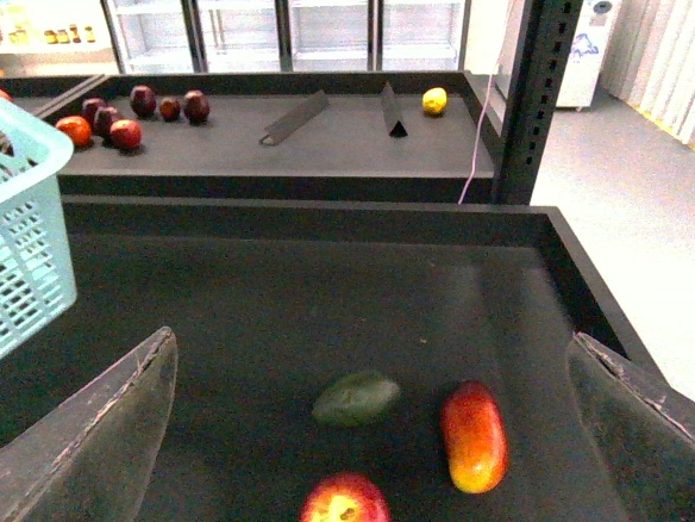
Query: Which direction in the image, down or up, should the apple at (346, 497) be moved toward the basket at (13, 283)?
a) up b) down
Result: a) up
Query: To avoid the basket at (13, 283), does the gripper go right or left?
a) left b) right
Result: b) right
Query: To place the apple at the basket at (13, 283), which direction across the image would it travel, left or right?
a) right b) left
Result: b) left
